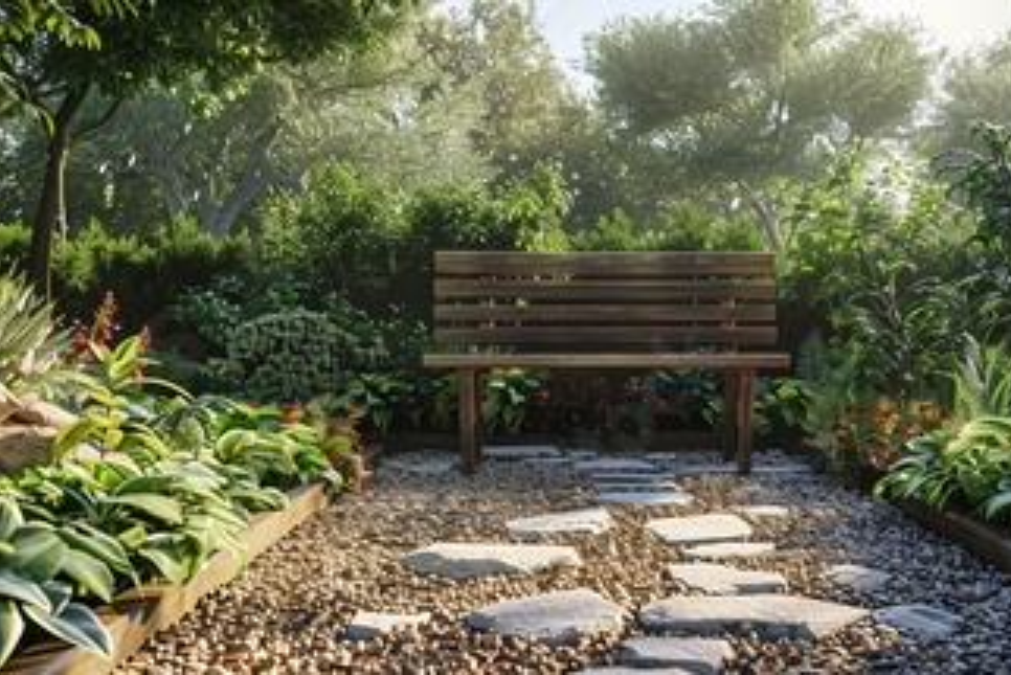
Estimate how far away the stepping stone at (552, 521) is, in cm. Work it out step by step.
Opposite edges: (504, 522), (613, 521)
Real span ≈ 40.2 cm
Span in pixels = √((613 − 504)² + (522 − 521)²) = 109 px
Focal length ≈ 1320 px
Distance from the camera = focal length × real span / span in pixels = 1320 × 40.2 / 109 = 486.8 cm
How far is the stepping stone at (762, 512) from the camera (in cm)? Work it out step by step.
Opposite edges: (736, 511), (789, 509)
Real span ≈ 21.0 cm
Span in pixels = √((789 − 736)² + (511 − 509)²) = 53 px
Distance from the camera = focal length × real span / span in pixels = 1320 × 21.0 / 53 = 523.0 cm
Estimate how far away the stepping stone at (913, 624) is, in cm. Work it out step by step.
Opposite edges: (876, 610), (957, 631)
Real span ≈ 21.4 cm
Span in pixels = √((957 − 876)² + (631 − 610)²) = 84 px
Distance from the camera = focal length × real span / span in pixels = 1320 × 21.4 / 84 = 336.3 cm
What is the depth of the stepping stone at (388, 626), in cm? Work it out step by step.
Opposite edges: (348, 622), (427, 622)
Real span ≈ 19.8 cm
Span in pixels = 427 − 348 = 79 px
Distance from the camera = focal length × real span / span in pixels = 1320 × 19.8 / 79 = 330.8 cm
